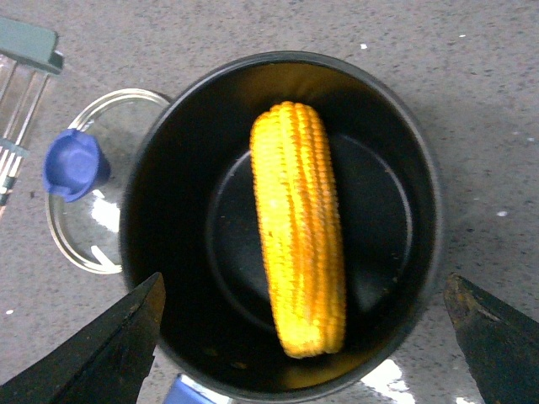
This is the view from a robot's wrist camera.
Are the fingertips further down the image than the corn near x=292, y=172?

Yes.

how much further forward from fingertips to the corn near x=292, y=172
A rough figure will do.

4 inches or so.

